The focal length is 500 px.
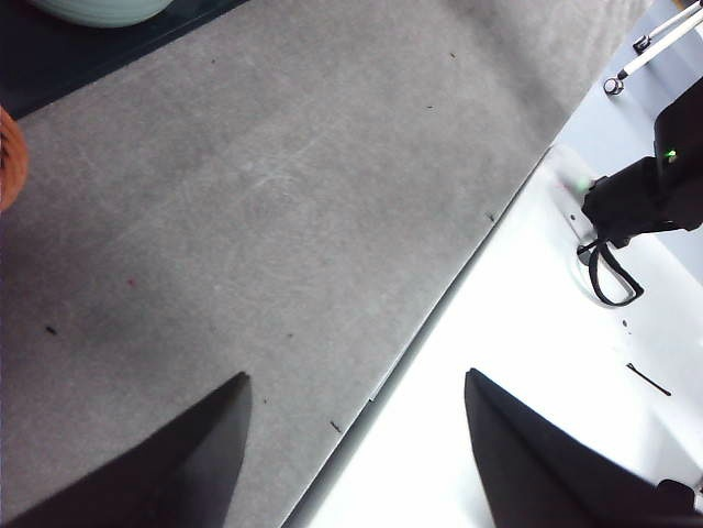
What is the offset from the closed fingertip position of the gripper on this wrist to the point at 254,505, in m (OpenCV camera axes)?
(-0.056, 0.095, 0.137)

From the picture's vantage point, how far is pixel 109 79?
11.65 inches

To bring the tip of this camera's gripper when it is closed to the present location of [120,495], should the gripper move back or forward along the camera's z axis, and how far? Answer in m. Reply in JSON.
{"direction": "back", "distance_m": 0.051}

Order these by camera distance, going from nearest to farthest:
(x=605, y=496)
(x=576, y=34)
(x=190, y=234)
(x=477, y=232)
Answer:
1. (x=605, y=496)
2. (x=190, y=234)
3. (x=477, y=232)
4. (x=576, y=34)

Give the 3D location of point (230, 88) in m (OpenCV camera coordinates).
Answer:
(-0.086, -0.117, 0.334)

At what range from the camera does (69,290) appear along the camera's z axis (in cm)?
25.1

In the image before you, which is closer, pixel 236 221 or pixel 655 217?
pixel 236 221

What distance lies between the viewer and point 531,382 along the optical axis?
14.83 inches

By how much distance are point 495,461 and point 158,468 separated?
0.063 metres

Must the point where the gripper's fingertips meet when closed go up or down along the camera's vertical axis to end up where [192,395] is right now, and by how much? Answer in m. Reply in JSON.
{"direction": "down", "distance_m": 0.039}

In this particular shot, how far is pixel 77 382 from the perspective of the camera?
0.240 meters

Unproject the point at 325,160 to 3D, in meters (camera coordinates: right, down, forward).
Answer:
(-0.024, -0.074, 0.353)

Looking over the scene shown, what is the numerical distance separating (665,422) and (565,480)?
0.444 m

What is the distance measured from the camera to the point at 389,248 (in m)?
0.355

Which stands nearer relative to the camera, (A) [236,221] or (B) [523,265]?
(A) [236,221]

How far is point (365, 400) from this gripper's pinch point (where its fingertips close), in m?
0.194

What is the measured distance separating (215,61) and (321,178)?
104mm

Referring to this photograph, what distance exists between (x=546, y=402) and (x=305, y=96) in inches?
11.39

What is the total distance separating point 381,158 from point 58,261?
22.4 centimetres

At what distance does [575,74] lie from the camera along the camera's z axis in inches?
21.72

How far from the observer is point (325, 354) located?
1.004 feet

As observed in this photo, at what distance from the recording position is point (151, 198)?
285mm

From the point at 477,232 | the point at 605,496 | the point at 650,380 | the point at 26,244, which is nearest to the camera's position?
the point at 605,496

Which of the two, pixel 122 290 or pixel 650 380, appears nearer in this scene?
pixel 122 290

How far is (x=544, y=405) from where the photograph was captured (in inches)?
14.80

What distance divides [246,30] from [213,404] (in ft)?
1.062

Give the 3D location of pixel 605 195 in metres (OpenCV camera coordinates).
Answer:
(0.221, -0.063, 0.451)
